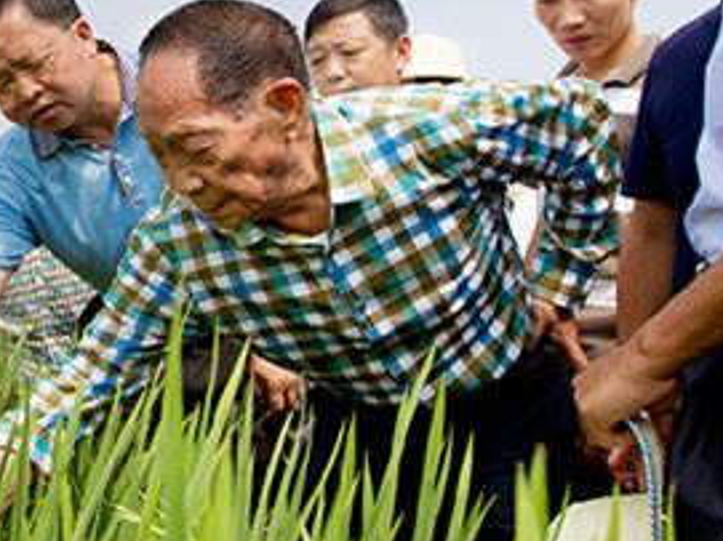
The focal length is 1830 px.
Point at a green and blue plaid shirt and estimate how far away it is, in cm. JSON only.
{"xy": [372, 257], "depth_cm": 193.9}
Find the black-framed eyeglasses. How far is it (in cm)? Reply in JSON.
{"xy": [22, 70], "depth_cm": 230.8}
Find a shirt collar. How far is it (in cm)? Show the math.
Position in the image: (124, 115)
Endpoints: (38, 155), (134, 67)
Apparent size = √((134 - 38)² + (155 - 67)²) = 130 px
True size ≈ 17.0 cm
Distance = focal length × true size / apparent size = 1830 × 17.0 / 130 = 239.3 cm
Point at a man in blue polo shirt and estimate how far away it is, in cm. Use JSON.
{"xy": [30, 177], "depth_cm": 239.7}
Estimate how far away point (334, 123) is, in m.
1.933
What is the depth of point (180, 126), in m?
1.839
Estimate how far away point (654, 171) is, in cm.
182.4
